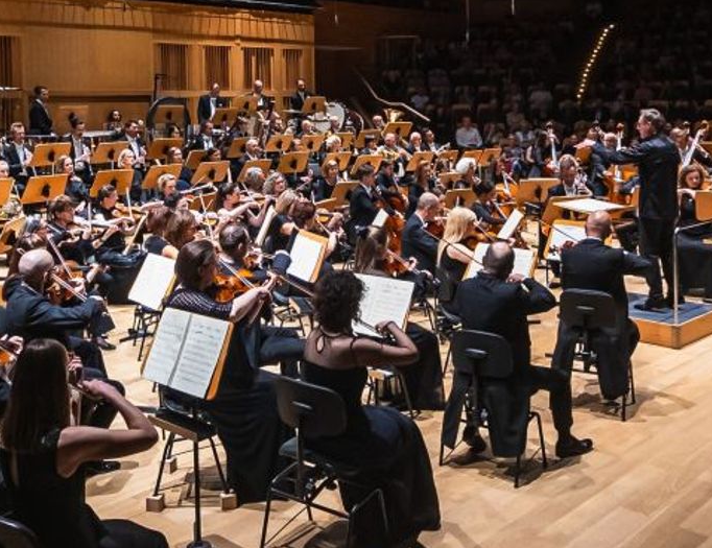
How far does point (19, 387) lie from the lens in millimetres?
3371

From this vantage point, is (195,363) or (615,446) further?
(615,446)

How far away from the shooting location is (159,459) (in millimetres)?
6052

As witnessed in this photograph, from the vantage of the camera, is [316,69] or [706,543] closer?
[706,543]

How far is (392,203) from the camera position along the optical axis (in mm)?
10576

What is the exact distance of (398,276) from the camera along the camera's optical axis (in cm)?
755

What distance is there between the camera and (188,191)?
417 inches

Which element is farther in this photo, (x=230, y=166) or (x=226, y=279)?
(x=230, y=166)

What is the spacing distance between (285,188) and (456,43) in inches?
481

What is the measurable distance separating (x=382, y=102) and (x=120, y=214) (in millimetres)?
10234

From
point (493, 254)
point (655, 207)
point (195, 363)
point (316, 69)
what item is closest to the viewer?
point (195, 363)

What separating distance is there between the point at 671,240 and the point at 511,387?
3.92 meters

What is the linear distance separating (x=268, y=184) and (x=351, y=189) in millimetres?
1818

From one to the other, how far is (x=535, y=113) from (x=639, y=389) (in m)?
11.8

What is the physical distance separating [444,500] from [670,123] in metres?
13.0

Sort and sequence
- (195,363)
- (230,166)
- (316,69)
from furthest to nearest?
(316,69), (230,166), (195,363)

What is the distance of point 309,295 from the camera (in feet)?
23.8

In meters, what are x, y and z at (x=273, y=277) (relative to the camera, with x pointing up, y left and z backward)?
(-0.02, 0.45, -6.05)

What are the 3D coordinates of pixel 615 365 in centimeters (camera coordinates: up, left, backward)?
(-55, -155, -673)

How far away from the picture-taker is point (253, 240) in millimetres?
8930

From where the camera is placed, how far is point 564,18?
2265 centimetres

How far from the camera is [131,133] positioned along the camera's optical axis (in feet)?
45.9

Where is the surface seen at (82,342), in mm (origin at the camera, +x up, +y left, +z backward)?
(-375, 1488, -6043)
